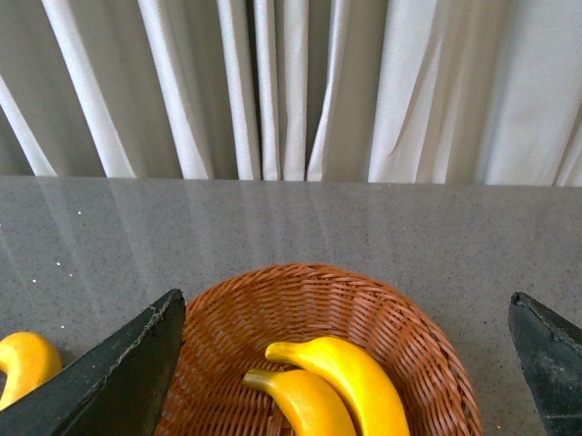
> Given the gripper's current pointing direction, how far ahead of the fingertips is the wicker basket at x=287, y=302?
7.8 inches
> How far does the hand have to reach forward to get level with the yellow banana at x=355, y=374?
4.3 inches
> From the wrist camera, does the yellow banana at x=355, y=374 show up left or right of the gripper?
right
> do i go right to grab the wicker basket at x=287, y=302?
no
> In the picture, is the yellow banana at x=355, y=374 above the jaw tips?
no
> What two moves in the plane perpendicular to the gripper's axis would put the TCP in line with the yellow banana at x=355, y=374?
right 0.8 inches, then down 6.7 inches
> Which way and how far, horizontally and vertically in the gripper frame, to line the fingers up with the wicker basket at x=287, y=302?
left 1.3 inches, then down 7.2 inches
